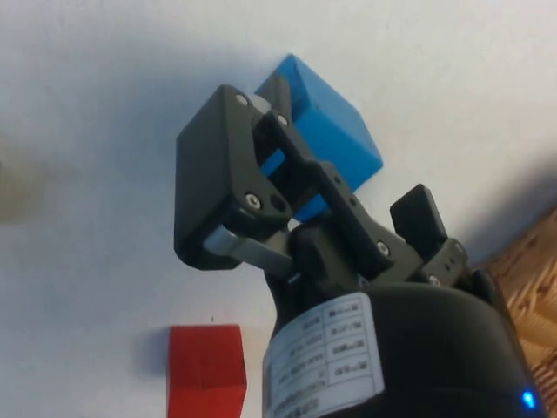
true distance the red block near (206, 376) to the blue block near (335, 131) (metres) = 0.195
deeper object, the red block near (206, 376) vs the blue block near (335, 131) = red block
